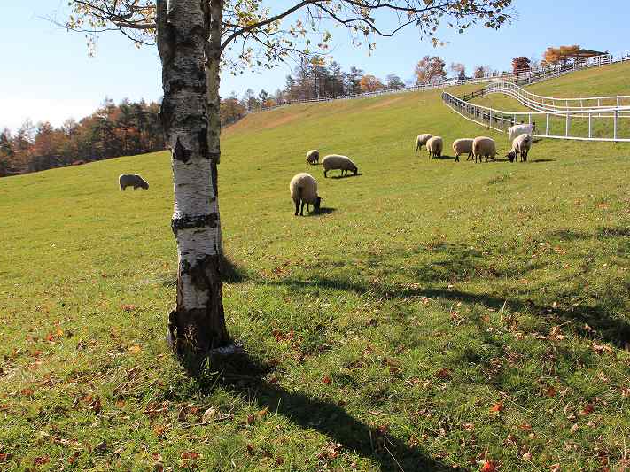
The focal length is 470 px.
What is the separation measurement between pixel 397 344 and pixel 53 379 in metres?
4.26

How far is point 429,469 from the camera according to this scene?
14.2 ft

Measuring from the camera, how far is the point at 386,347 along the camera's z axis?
6.05 metres

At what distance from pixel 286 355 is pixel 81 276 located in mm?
9714

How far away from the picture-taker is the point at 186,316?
5822 mm

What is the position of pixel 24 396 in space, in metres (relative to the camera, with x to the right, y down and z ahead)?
(-3.33, 1.84, 5.35)

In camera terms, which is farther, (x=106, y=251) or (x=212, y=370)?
(x=106, y=251)

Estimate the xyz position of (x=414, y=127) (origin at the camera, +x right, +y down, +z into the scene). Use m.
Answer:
(9.90, -10.80, 47.51)

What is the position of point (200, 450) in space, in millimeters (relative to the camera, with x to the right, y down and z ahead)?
(-1105, 2072, 4551)

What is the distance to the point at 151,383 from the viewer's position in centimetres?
550

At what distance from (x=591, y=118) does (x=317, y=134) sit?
33.6 meters

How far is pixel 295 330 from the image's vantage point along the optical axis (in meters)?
6.69

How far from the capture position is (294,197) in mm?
19377

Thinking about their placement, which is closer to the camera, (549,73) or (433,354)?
(433,354)

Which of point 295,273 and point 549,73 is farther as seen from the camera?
point 549,73

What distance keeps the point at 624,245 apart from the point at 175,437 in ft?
25.9

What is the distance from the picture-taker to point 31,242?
69.3 feet

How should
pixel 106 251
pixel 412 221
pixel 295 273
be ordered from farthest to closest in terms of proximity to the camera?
1. pixel 106 251
2. pixel 412 221
3. pixel 295 273

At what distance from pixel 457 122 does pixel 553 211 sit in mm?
36697

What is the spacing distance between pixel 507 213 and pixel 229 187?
77.3 feet

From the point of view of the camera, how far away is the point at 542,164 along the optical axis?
74.1 feet

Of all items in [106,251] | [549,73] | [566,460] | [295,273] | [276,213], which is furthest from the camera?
[549,73]

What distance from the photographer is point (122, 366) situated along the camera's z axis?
19.3 feet
